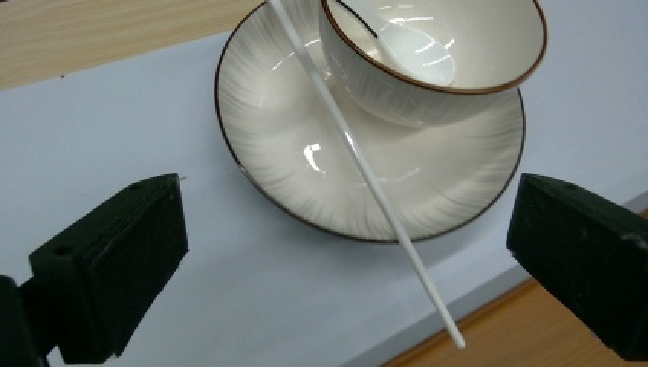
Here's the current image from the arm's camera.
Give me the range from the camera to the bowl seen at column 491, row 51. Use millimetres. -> 184 millimetres.
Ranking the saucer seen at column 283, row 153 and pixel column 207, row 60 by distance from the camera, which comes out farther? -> It's pixel column 207, row 60.
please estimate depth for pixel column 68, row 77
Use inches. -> 8.2 inches from the camera.
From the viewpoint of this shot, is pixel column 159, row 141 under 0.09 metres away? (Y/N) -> N
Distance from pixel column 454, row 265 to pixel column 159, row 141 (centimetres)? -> About 18.7 centimetres.
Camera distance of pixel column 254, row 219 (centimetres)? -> 18.6 centimetres or so.
